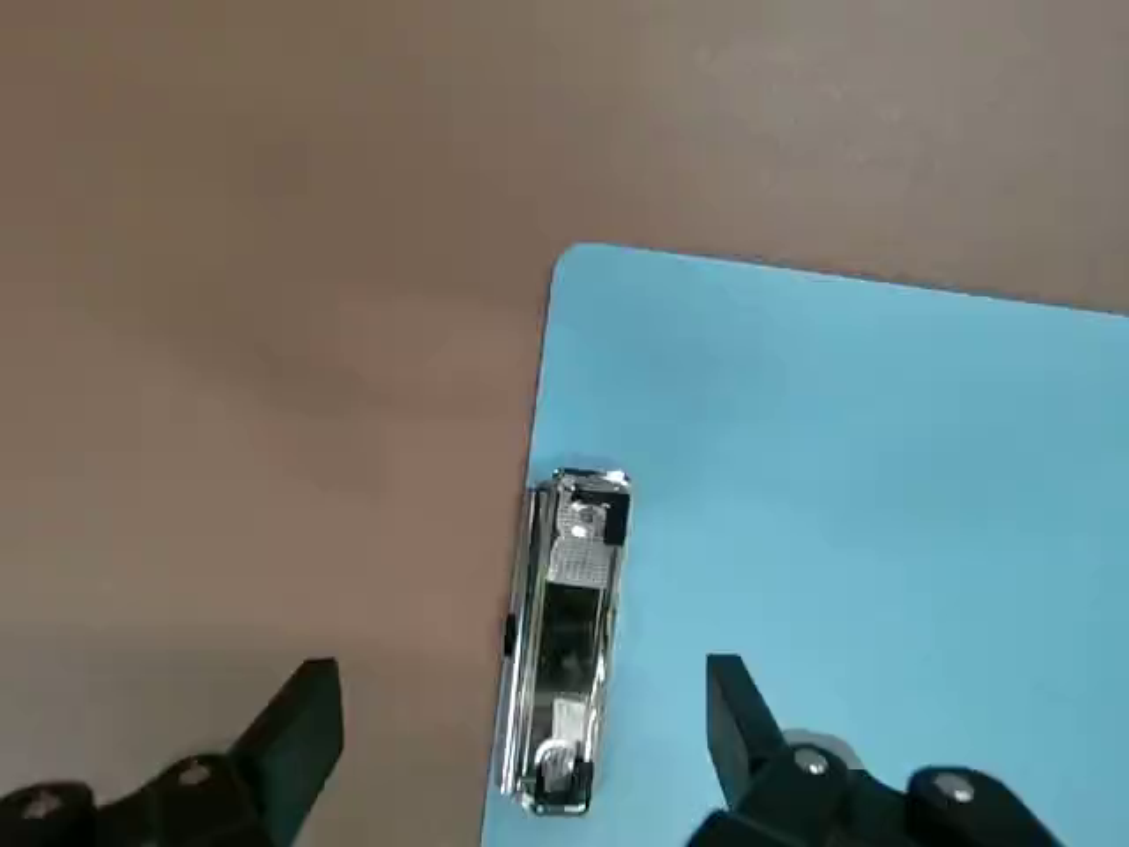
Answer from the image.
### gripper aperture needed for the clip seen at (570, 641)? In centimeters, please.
3.0cm.

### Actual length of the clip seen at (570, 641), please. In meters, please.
0.100m.

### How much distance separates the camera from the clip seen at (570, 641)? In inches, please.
7.5in.

